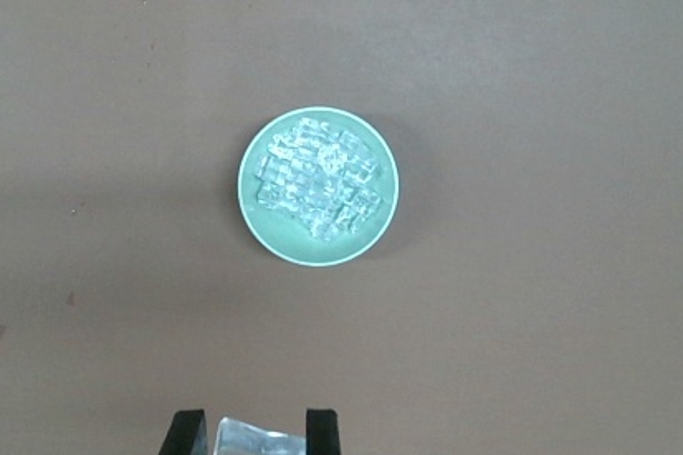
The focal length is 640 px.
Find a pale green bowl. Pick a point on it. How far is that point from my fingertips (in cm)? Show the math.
Where the fingertips would meet: pixel (254, 444), depth ≈ 16.4 cm
Pale green bowl: pixel (280, 234), depth ≈ 56.5 cm
Ahead = object depth − fingertip depth = 56.5 − 16.4 = 40.1 cm
Right of the fingertips ≈ -0.3 cm
Down from the fingertips ≈ -4.0 cm
Distance = √(ahead² + right² + down²) = √(40.1² + (-0.3)² + (-4.0)²) = 40.3 cm
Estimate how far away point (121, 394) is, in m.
0.629
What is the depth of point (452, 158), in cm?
58.2
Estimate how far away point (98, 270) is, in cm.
60.8
